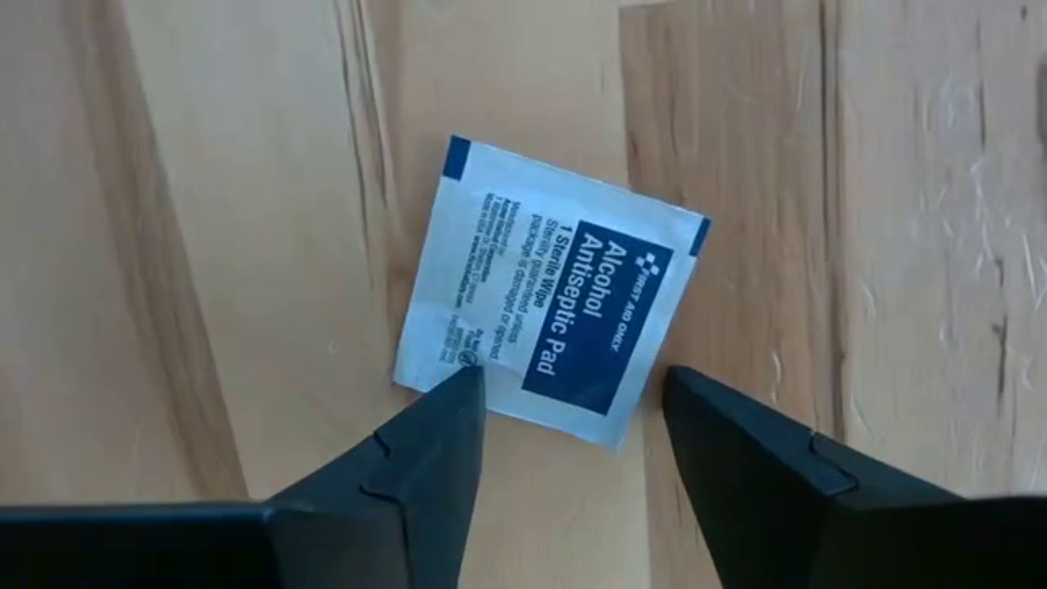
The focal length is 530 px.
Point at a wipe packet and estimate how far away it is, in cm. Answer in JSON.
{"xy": [548, 290], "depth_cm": 9.3}
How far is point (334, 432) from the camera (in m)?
0.104
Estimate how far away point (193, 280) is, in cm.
9.6
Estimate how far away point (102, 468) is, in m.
0.105
